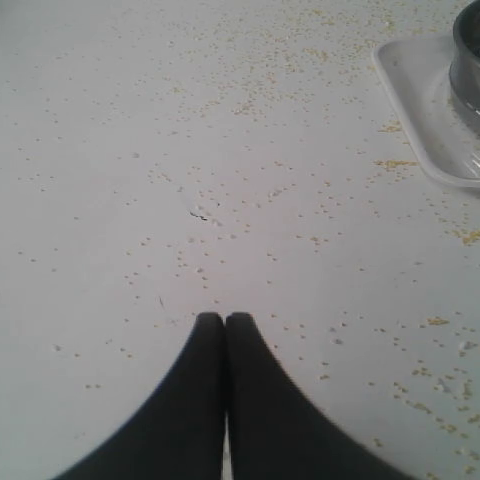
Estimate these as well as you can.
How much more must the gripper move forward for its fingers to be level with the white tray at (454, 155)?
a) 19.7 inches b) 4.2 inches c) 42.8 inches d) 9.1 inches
d
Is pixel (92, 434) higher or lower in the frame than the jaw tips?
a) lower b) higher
a
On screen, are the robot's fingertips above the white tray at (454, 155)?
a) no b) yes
a
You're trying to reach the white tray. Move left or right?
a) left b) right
b
